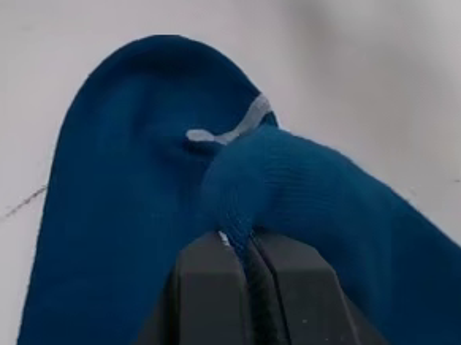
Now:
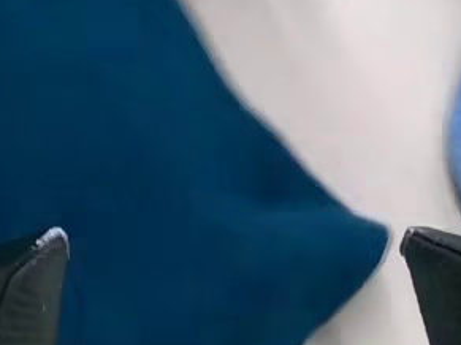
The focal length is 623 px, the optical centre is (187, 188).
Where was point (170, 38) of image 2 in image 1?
out of view
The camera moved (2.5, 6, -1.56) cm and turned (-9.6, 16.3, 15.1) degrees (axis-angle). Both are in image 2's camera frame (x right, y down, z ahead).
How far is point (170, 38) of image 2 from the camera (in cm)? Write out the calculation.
In image 1: out of view, so can't triangulate
Depth by eye ≈ 19.4 cm
